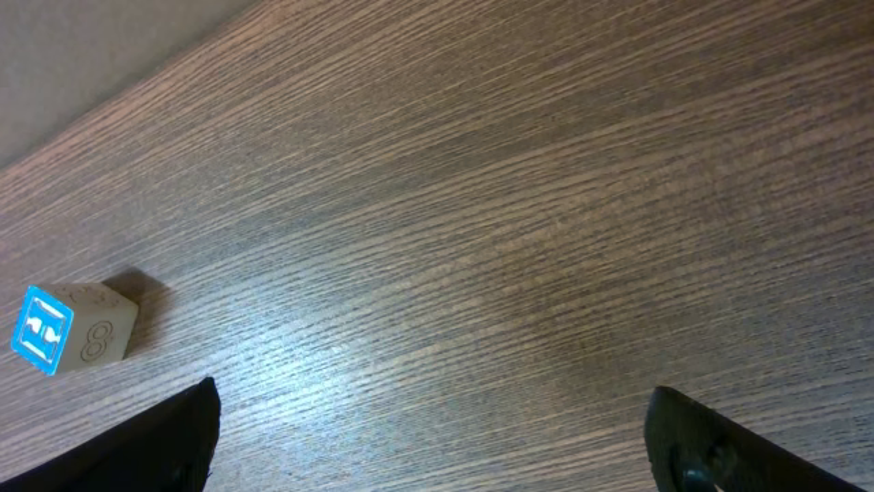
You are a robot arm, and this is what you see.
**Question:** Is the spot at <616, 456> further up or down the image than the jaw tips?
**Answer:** down

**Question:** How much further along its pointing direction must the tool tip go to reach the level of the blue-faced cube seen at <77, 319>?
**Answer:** 76 mm

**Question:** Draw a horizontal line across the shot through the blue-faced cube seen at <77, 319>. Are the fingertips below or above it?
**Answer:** below

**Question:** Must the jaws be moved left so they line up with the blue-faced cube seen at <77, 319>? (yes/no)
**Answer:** yes

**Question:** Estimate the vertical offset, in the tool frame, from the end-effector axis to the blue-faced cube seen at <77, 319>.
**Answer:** 30 mm down

